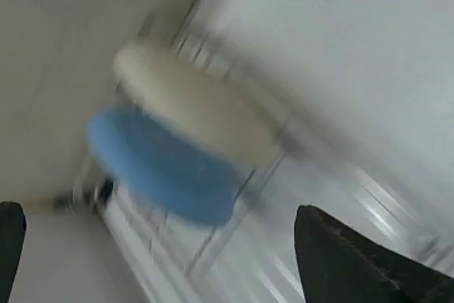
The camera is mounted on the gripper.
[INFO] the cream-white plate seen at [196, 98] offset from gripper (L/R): 1 in to the right
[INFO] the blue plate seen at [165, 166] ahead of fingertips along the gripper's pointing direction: 10 in
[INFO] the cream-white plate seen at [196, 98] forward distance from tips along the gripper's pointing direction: 11 in
